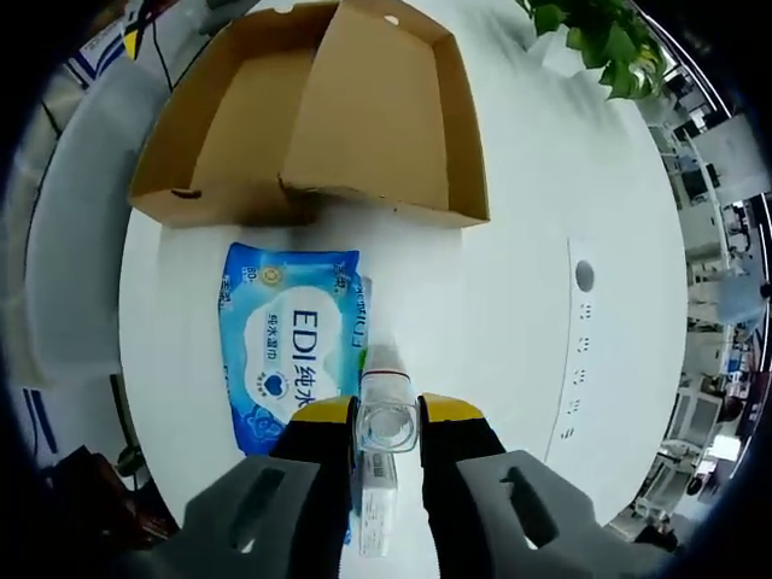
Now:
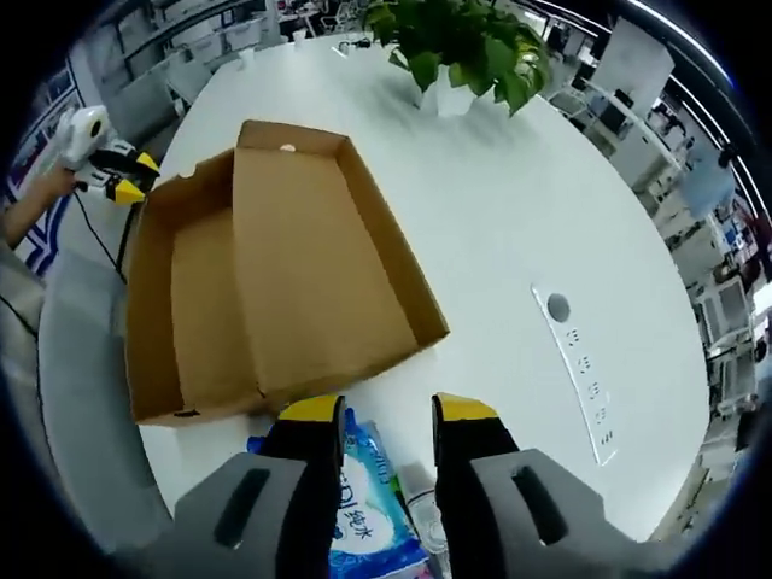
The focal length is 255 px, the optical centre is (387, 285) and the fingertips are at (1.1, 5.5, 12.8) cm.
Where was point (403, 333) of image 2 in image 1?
[439, 199]
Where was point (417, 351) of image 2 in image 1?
[444, 216]
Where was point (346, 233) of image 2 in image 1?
[422, 103]
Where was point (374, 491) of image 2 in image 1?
[339, 351]
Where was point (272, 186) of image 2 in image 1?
[366, 38]
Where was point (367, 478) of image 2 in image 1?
[338, 333]
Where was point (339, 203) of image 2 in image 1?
[424, 79]
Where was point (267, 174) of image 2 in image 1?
[364, 32]
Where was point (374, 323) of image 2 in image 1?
[416, 181]
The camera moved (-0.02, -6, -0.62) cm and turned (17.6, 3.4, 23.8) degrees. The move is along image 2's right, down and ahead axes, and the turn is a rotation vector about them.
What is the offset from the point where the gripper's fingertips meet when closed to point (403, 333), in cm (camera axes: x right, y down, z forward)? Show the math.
Match in image 1: (439, 199)
Lens distortion: too large to triangulate
Depth by eye ≈ 23.9 cm
Right of the camera = (x - centre x) · depth / focal length = (403 - 387) · 23.9 / 255 = 1.5 cm
Down from the camera = (y - centre y) · depth / focal length = (333 - 285) · 23.9 / 255 = 4.5 cm
Offset = (right, down, depth) - fingertips = (1.5, 4.5, 23.9) - (1.1, 5.5, 12.8) = (0.4, -1.0, 11.1) cm
Between the fingers? no
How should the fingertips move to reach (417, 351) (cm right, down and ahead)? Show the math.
Match in image 1: (444, 216)
Lens distortion: small
With the camera's turn undone = (444, 216) rotated by (-17.6, -3.4, -23.8) degrees = (411, 281)
Shift in y = 281 - 351 = -70 px
Pixels from centre = 281 - 285 = -4 px
Depth = (focal length · move down - pixels from centre · move ahead) / shift = (255 · (-6) - (-4) · (-0.62)) / (-70) = (-1530 - 2.48) / (-70) = -1532.48 / (-70) = 21.9 cm
Right of the camera ≈ 2.7 cm
Down from the camera ≈ 5.9 cm
Offset = (right, down, depth) - fingertips = (2.7, 5.9, 21.9) - (1.1, 5.5, 12.8) = (1.6, 0.4, 9.1) cm
Between the fingers? no
